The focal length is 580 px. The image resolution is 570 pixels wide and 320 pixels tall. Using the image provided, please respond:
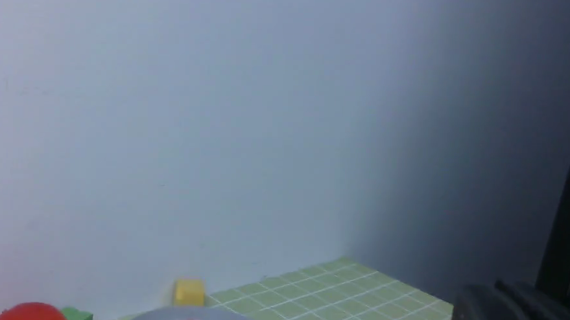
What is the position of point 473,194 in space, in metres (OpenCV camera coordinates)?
(0.440, 0.080, 1.388)

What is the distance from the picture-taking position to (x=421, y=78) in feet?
3.540

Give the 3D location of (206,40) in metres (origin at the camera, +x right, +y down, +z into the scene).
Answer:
(-0.093, -0.142, 0.699)

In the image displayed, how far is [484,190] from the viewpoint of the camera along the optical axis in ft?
4.677

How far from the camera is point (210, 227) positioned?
785mm

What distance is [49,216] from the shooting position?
60.8 centimetres

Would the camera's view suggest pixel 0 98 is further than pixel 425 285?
No

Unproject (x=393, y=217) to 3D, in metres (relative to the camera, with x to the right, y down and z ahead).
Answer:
(0.213, 0.114, 1.148)

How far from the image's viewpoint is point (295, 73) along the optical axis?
82.8cm

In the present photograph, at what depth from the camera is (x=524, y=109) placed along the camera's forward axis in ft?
4.826

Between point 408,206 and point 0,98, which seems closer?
point 0,98

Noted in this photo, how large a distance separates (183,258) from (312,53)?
1.120ft

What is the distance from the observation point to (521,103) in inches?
56.96

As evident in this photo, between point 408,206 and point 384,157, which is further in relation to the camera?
point 408,206

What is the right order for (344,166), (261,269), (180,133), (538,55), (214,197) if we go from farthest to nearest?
(538,55) → (344,166) → (261,269) → (214,197) → (180,133)

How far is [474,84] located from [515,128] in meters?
0.298

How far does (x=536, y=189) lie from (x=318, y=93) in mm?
1063

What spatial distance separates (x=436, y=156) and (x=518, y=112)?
371mm

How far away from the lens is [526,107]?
147.3 cm

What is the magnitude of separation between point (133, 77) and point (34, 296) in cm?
25.9

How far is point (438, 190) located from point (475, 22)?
348 millimetres

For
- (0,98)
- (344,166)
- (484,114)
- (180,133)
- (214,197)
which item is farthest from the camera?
(484,114)

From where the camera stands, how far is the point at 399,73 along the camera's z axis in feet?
3.347
